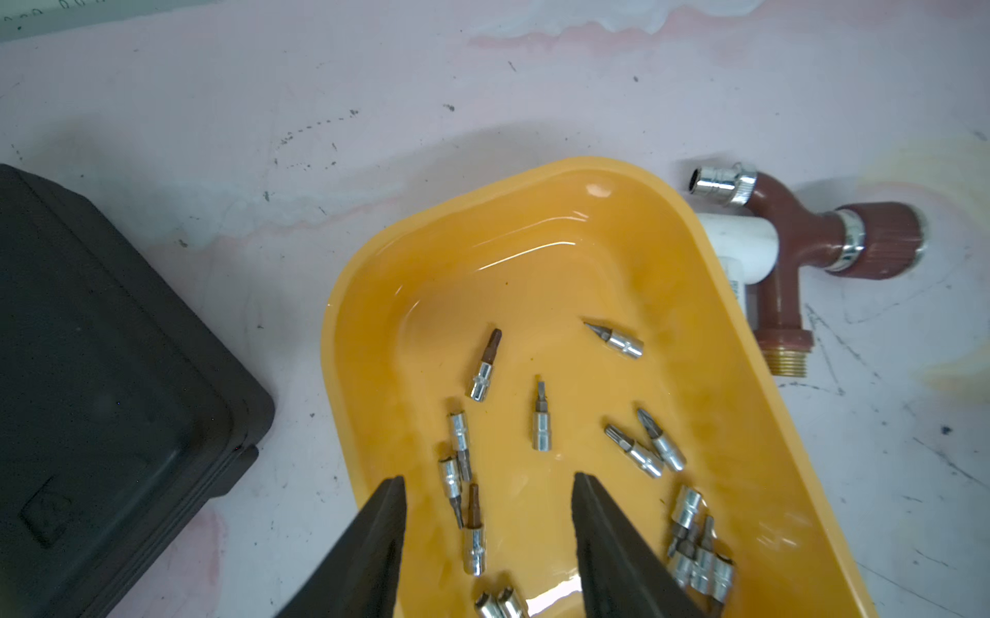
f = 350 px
- Gripper-frame vertical error to the yellow box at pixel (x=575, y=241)? A rough figure will do.
- Up: 26 mm
- Is the black tool case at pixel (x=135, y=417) at a distance of less than 200 mm from the tips of the gripper fingers? Return a boolean.
- True
- What is the projected distance from the fingertips to the yellow box along the approach direction? A rough figure will do.
- About 132 mm
- To get my fingers lined up with the yellow box, which way and how far do I move sideways? A rough figure will do.
- Right: 50 mm
